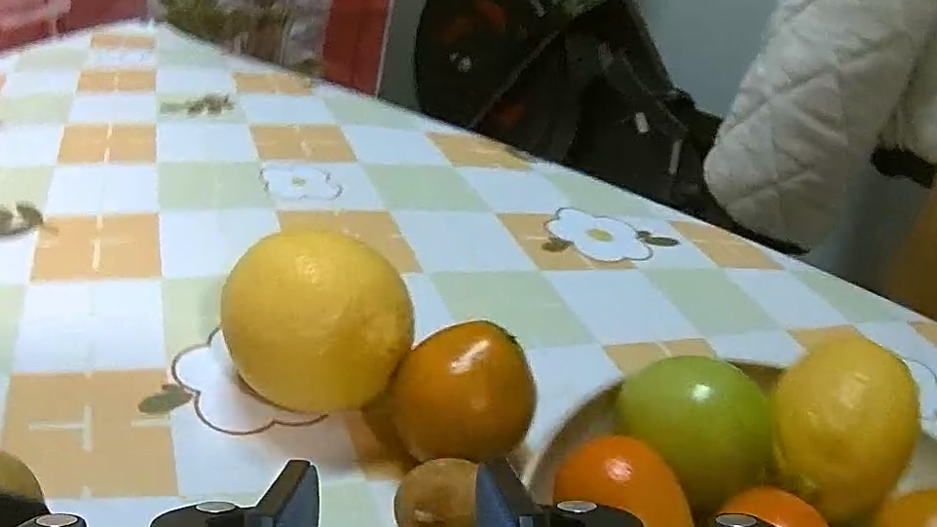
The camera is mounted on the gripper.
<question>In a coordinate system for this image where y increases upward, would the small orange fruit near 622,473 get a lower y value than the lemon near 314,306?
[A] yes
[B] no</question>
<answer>A</answer>
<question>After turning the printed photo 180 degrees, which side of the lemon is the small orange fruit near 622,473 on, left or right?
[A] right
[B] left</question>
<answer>B</answer>
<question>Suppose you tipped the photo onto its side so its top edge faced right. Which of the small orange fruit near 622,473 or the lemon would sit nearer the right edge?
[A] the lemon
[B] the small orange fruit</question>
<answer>A</answer>
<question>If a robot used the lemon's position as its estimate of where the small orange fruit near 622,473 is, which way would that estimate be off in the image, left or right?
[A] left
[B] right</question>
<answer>A</answer>
